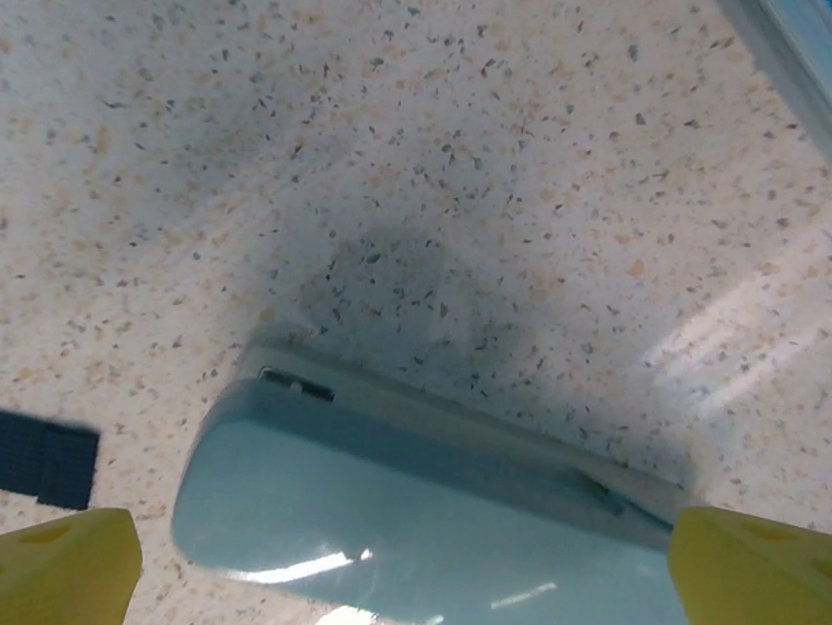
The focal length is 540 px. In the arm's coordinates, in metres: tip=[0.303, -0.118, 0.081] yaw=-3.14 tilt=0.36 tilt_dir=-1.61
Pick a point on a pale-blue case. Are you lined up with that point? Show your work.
Pale-blue case: pixel (407, 502)
Going straight down, the gripper lands at: (401, 503)
Error right in the picture ~ 0.001 m
Error up in the picture ~ 0.000 m
Picture right, in the arm's axes = (cos(yaw), sin(yaw)) = (cos(-3.14), sin(-3.14)) = (-1.000, -0.002)
Picture up, in the arm's axes = (-sin(yaw), cos(yaw)) = (0.002, -1.000)
Move = error right * picture right + error up * picture up = 0.001 * (-1.000, -0.002) + 0.000 * (0.002, -1.000) = (-0.001, 0.000) m
Goal = tip + move = (0.303, -0.118) + (-0.001, 0.000) = (0.302, -0.118) m
Distance to move = sqrt((-0.001)**2 + 0.000**2) = 0.001 m
Lined up (within 0.02 m)? 0.001 < 0.02, so yes
